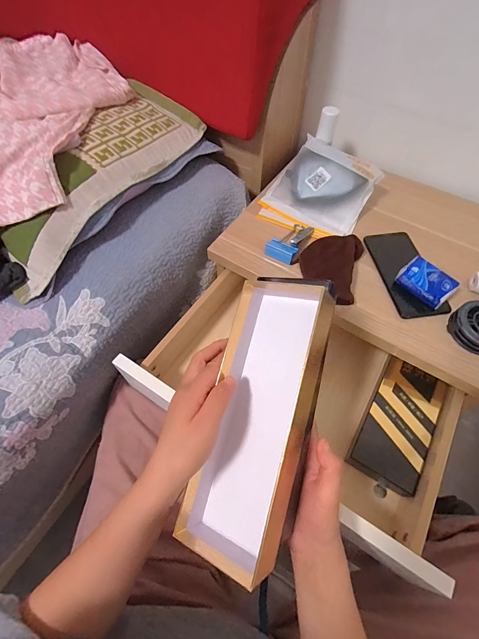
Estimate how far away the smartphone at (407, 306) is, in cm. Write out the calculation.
Edge pixels: (379, 234), (428, 316)
Physical size across the view ≈ 16.1 cm
Apparent size = √((428 - 379)² + (316 - 234)²) = 96 px
Focal length ≈ 310 px
Distance = focal length · physical size / apparent size = 310 · 16.1 / 96 = 52.0 cm
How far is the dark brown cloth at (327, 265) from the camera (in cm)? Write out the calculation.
Edge pixels: (337, 235), (337, 304)
Physical size across the view ≈ 11.4 cm
Apparent size = 304 - 235 = 69 px
Distance = focal length · physical size / apparent size = 310 · 11.4 / 69 = 51.2 cm
